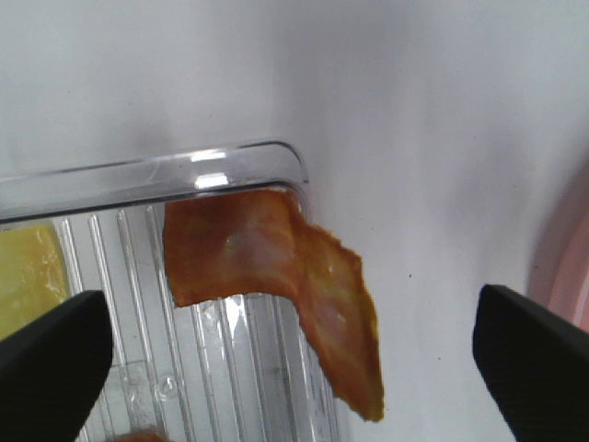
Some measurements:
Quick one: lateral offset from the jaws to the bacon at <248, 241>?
It comes to 1.7 cm left.
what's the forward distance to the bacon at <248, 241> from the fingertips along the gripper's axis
6.1 cm ahead.
